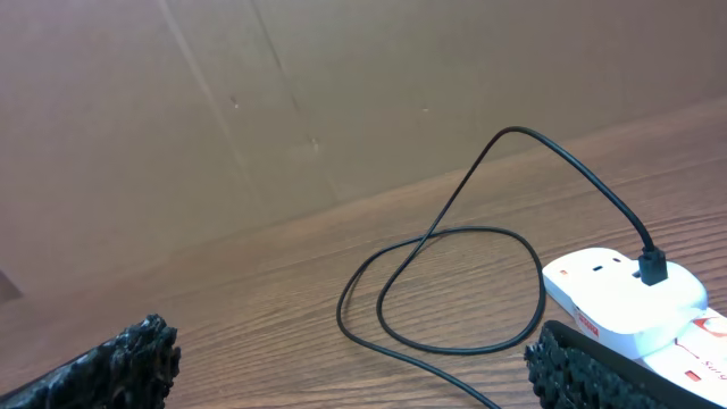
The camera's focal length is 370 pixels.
Right now, the black plug is 21.6 cm from the gripper tips.
